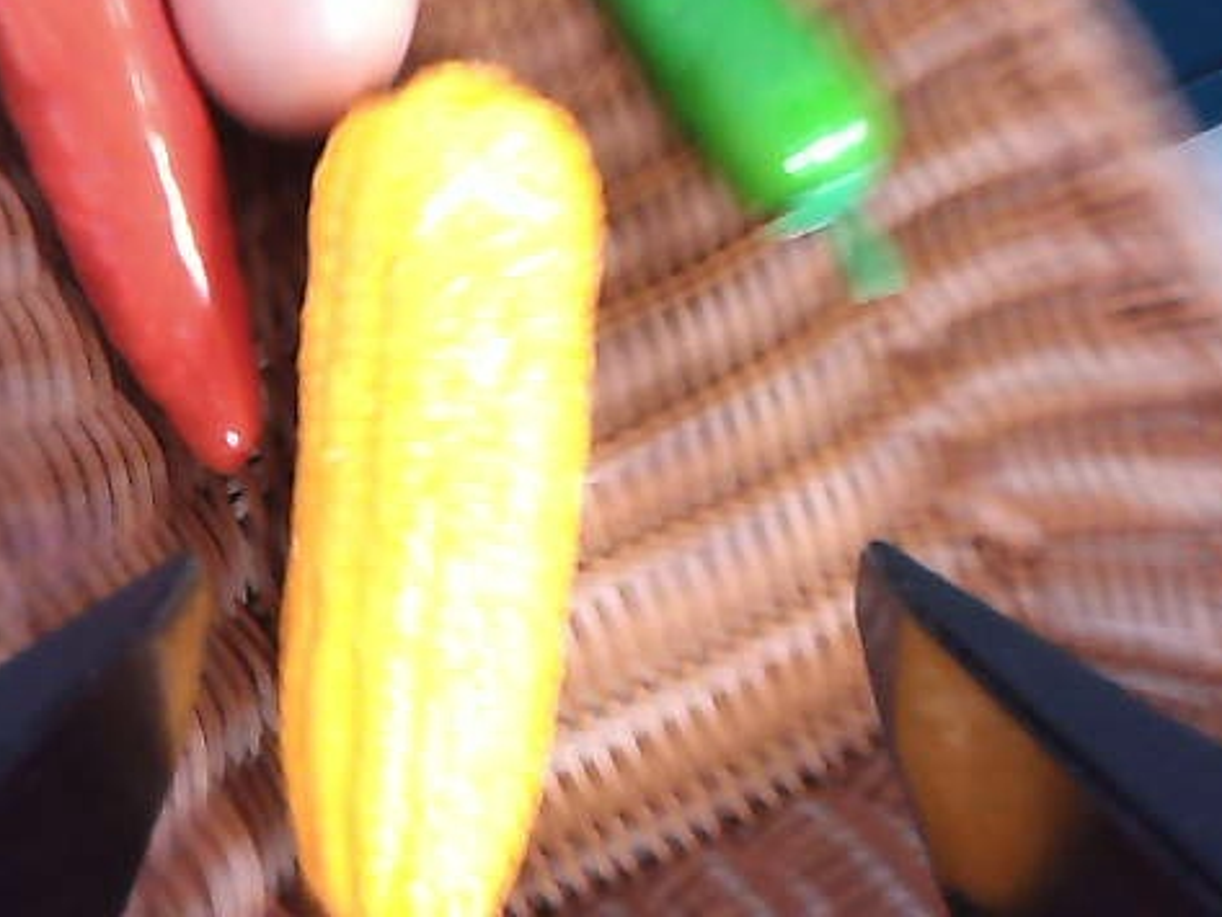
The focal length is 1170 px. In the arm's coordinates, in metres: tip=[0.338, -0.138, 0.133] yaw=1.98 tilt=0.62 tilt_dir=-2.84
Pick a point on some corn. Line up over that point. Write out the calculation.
Corn: at (455, 205)
Spot straight below the gripper: (520, 586)
Gap right in the picture: about -0.009 m
Gap up in the picture: about 0.054 m
Picture right, in the arm's axes = (cos(yaw), sin(yaw)) = (cos(1.98), sin(1.98)) = (-0.398, 0.917)
Picture up, in the arm's axes = (-sin(yaw), cos(yaw)) = (-0.917, -0.398)
Move = gap right * picture right + gap up * picture up = -0.009 * (-0.398, 0.917) + 0.054 * (-0.917, -0.398) = (-0.046, -0.030) m
Target = tip + move = (0.338, -0.138) + (-0.046, -0.030) = (0.292, -0.168) m
Length of the move = sqrt((-0.046)^2 + (-0.030)^2) = 0.055 m
Lined up already (within 0.02 m)? 0.055 >= 0.02, so no
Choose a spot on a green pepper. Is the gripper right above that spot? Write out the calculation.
Green pepper: at (755, 71)
Spot straight below the gripper: (520, 586)
Gap right in the picture: about 0.041 m
Gap up in the picture: about 0.086 m
Picture right, in the arm's axes = (cos(yaw), sin(yaw)) = (cos(1.98), sin(1.98)) = (-0.398, 0.917)
Picture up, in the arm's axes = (-sin(yaw), cos(yaw)) = (-0.917, -0.398)
Move = gap right * picture right + gap up * picture up = 0.041 * (-0.398, 0.917) + 0.086 * (-0.917, -0.398) = (-0.095, 0.003) m
Target = tip + move = (0.338, -0.138) + (-0.095, 0.003) = (0.243, -0.135) m
Length of the move = sqrt((-0.095)^2 + 0.003^2) = 0.095 m
Lined up (within 0.02 m)? 0.095 >= 0.02, so no
